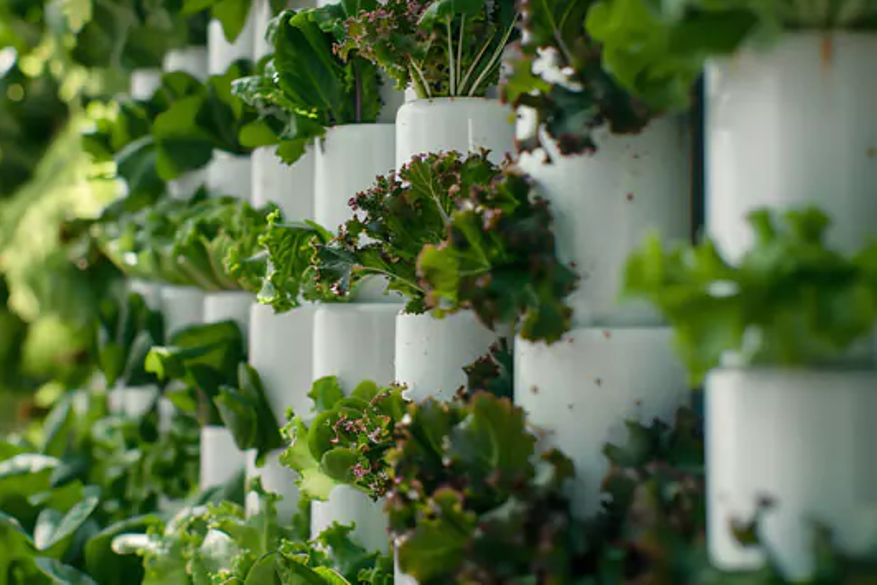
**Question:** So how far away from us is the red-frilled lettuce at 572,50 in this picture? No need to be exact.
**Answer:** 1.4 m

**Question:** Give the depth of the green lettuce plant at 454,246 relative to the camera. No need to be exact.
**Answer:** 1.4 m

